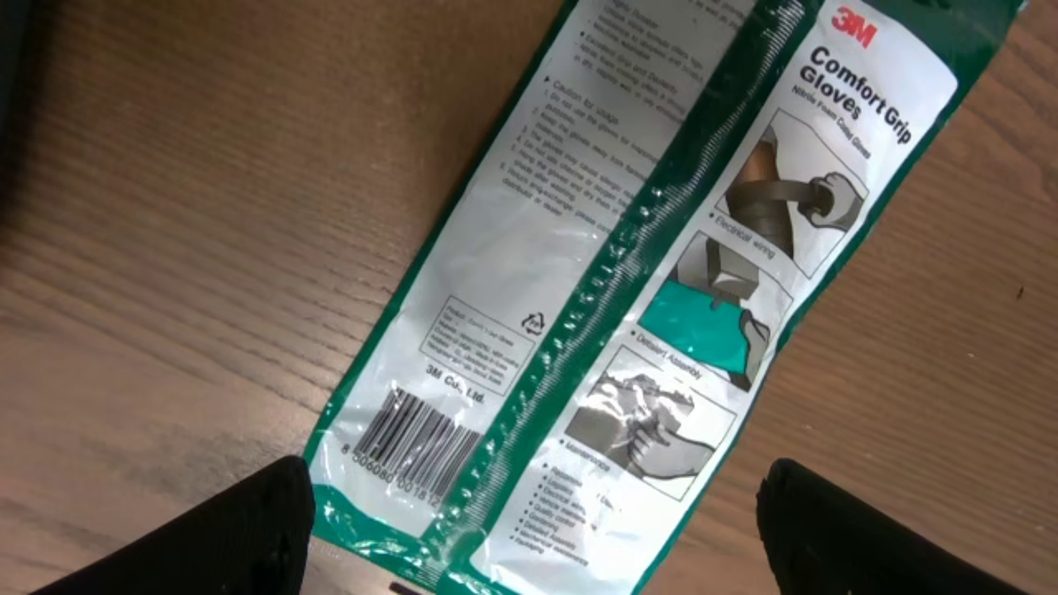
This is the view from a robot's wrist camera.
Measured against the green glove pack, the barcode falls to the left in the image.
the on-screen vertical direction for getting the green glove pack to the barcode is down
